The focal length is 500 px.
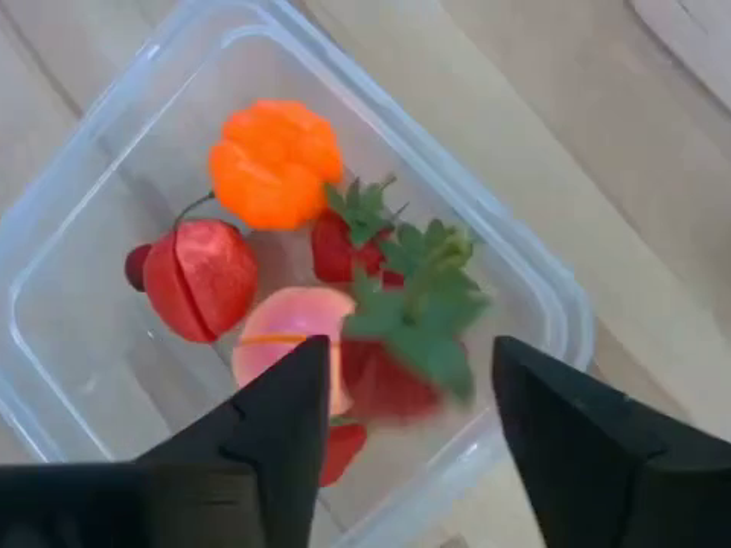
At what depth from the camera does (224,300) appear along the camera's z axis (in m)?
0.19

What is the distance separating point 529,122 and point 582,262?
62 mm

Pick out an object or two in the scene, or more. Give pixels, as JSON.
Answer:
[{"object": "strawberry", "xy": [404, 358]}, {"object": "pink peach", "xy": [291, 343]}]

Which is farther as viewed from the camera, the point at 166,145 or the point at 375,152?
the point at 166,145

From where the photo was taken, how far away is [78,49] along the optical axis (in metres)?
0.25

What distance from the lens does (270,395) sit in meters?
0.08

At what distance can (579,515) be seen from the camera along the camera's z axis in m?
0.07

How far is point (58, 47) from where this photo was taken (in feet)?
0.83

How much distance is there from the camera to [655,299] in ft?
0.64

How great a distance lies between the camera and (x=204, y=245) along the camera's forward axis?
19.2cm

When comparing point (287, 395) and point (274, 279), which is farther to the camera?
point (274, 279)

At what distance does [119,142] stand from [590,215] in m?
0.18

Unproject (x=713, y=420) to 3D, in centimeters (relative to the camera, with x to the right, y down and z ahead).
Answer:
(13.7, 5.8, 19.0)

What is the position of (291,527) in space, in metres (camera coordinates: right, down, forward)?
(-0.011, 0.037, 0.073)

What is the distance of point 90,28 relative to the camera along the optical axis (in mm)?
249

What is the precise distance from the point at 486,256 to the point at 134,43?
7.81 inches

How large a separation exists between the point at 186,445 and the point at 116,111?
0.15m

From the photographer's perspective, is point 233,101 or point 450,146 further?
point 233,101
